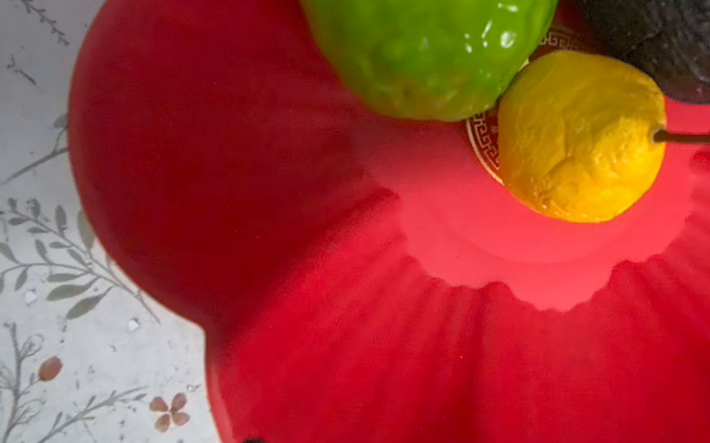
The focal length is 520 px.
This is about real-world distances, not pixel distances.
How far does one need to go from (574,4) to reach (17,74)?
0.184m

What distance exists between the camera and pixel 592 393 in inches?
6.66

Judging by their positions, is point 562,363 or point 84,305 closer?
point 562,363

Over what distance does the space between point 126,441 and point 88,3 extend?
0.135m

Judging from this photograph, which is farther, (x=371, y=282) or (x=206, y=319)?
(x=371, y=282)

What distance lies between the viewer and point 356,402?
6.57 inches

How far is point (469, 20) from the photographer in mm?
113

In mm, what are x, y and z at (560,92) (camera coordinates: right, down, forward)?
(57, -34, 133)

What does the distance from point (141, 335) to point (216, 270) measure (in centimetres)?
6.3

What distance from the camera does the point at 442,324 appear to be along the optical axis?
7.18 inches

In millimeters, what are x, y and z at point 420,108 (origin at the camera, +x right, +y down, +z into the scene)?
(19, -29, 143)

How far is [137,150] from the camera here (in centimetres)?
14.9

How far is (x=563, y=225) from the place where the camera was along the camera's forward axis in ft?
0.593

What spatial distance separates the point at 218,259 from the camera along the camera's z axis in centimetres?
15.5

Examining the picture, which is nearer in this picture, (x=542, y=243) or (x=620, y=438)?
(x=620, y=438)

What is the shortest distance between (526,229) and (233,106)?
0.104m

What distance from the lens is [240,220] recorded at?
0.161 meters

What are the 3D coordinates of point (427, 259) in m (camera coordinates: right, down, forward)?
(0.027, 0.012, 0.187)

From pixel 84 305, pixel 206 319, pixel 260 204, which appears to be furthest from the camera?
pixel 84 305

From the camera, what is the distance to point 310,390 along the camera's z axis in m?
0.162

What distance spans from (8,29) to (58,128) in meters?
0.032

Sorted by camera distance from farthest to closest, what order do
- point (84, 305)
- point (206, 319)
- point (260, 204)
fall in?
point (84, 305) > point (260, 204) > point (206, 319)

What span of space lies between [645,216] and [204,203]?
0.488 ft
